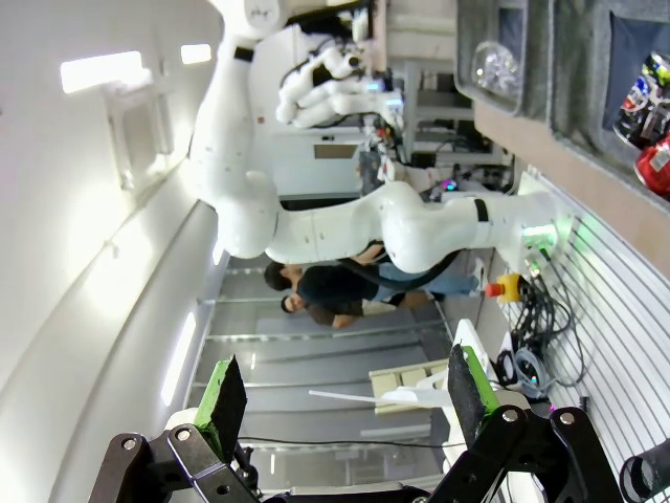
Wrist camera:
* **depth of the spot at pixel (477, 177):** 99 inches
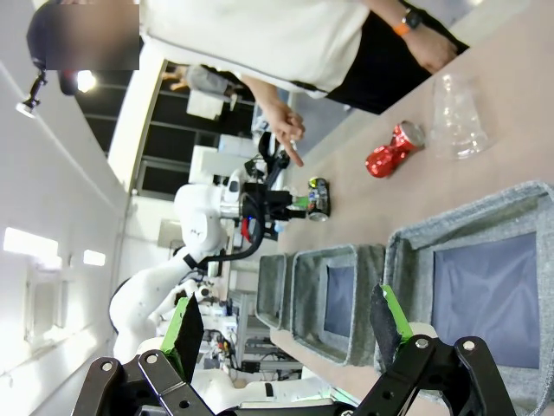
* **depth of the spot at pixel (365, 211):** 26 inches
